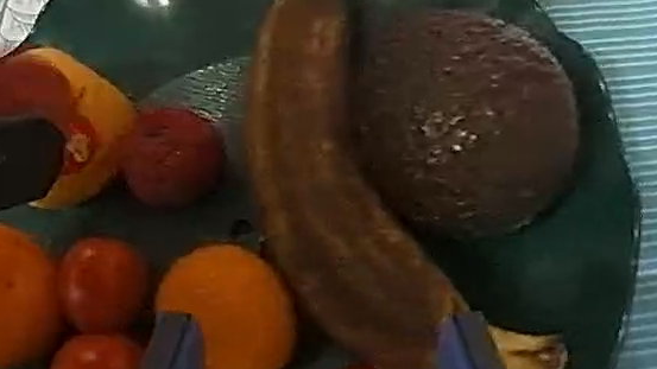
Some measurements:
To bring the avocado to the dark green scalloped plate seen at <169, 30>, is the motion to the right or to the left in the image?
Left.
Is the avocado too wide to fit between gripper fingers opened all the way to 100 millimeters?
Nope.
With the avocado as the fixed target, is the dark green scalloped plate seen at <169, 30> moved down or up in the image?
Down.
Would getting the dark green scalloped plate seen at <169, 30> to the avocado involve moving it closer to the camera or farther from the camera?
Closer.
